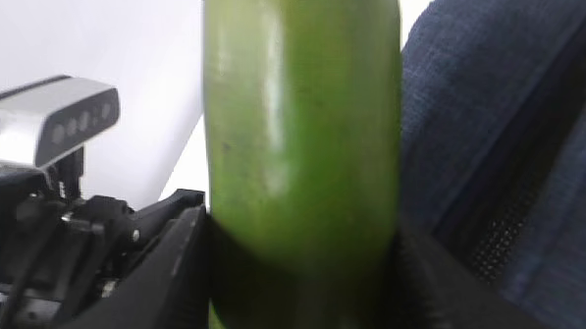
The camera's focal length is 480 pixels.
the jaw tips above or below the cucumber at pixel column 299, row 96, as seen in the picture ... below
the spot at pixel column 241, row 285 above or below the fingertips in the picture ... below
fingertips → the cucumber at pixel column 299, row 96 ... 5.1 cm
